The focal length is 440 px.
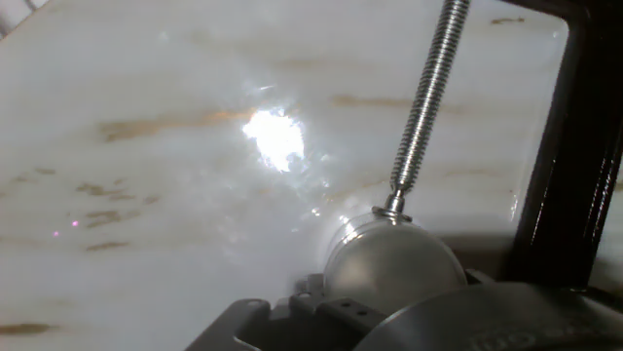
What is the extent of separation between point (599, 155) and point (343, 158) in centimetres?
15.2

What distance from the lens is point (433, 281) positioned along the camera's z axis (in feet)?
0.647

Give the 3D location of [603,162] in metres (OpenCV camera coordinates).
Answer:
(0.170, -0.009, 0.263)

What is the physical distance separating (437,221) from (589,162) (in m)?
0.095

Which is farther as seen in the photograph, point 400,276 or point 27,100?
point 27,100

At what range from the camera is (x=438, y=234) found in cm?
27.7

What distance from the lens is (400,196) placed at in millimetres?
267

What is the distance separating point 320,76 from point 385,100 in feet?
0.145

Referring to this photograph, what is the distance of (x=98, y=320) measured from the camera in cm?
27.8

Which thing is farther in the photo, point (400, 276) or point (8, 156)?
point (8, 156)

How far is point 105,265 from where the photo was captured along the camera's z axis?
0.914 ft

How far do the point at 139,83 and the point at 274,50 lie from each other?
0.088m

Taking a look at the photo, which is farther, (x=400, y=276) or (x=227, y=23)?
(x=227, y=23)

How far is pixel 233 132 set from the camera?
27.9cm

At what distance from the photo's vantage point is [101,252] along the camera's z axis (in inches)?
10.97

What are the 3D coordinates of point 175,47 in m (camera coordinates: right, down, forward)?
(-0.090, -0.082, 0.280)

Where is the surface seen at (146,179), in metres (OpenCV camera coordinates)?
(-0.108, 0.001, 0.279)

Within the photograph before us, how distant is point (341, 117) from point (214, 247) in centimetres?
11.5

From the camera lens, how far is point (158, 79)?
280mm

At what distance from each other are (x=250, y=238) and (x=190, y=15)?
0.146m

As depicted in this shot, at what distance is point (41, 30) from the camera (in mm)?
279
